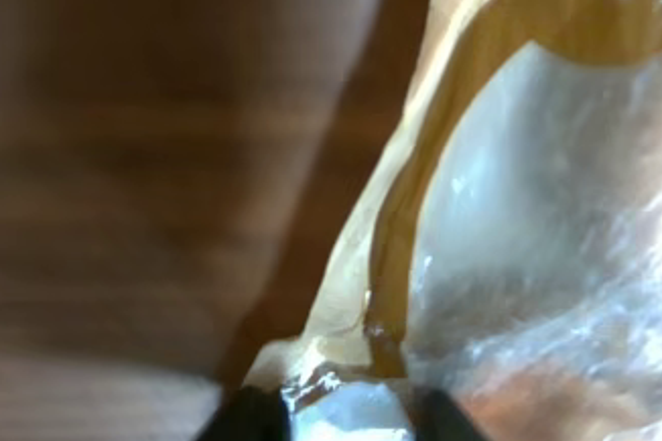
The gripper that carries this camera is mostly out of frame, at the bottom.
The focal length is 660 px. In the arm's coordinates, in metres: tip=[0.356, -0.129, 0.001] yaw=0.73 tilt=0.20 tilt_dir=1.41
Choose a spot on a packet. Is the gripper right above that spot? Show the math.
Packet: pixel (660, 257)
Going straight down, the gripper lands at: (339, 422)
Offset right in the image ≈ 0.051 m
Offset up in the image ≈ 0.020 m
Image right, in the arm's axes = (cos(yaw), sin(yaw)) = (cos(0.73), sin(0.73)) = (0.745, 0.667)
Image up, in the arm's axes = (-sin(yaw), cos(yaw)) = (-0.667, 0.745)
Move = offset right × image right + offset up × image up = 0.051 × (0.745, 0.667) + 0.020 × (-0.667, 0.745) = (0.025, 0.049) m
New position = tip + move = (0.356, -0.129) + (0.025, 0.049) = (0.381, -0.080) m
Length of the move = √(0.025² + 0.049²) = 0.055 m
Lined up (within 0.02 m)? 0.055 ≥ 0.02, so no
